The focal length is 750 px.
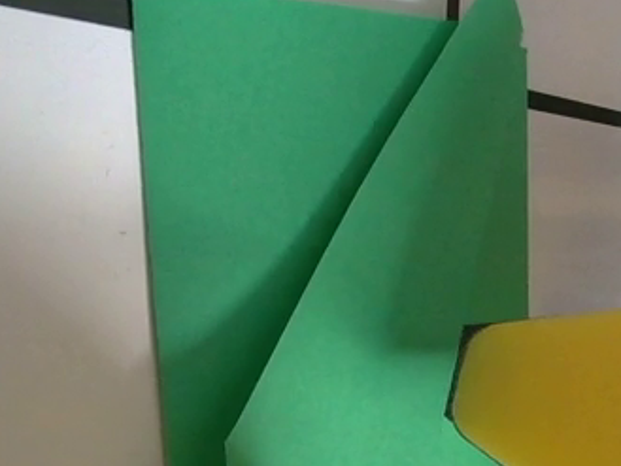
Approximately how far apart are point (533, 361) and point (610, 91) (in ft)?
0.372

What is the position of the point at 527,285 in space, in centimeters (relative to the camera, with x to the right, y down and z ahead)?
(4.6, 1.1, 15.9)

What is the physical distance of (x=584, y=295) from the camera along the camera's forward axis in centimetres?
18.2

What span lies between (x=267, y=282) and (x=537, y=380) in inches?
1.55

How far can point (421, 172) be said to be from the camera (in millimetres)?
131

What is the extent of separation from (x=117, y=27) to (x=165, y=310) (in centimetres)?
3.6

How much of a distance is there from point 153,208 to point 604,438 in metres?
0.061

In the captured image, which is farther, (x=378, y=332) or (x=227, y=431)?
(x=378, y=332)

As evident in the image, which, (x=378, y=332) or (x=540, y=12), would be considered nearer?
(x=378, y=332)

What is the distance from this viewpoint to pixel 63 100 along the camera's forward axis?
0.086 m

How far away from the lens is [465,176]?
0.140 meters

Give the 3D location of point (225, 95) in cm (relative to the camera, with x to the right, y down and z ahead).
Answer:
(-1.2, -1.9, 10.3)

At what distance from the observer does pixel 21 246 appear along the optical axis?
0.272ft

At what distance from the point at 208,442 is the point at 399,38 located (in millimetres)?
73

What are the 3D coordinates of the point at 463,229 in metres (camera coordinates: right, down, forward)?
(0.028, -0.001, 0.140)

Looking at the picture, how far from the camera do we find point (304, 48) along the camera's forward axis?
0.113 metres

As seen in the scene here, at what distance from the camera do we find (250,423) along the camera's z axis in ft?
0.349

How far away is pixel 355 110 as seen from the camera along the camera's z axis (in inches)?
4.79

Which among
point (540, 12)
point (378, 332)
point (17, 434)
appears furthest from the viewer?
point (540, 12)

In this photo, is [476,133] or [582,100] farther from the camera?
[582,100]

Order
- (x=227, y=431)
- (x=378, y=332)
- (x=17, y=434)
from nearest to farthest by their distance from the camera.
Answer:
(x=17, y=434) < (x=227, y=431) < (x=378, y=332)

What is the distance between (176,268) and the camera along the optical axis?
0.320ft
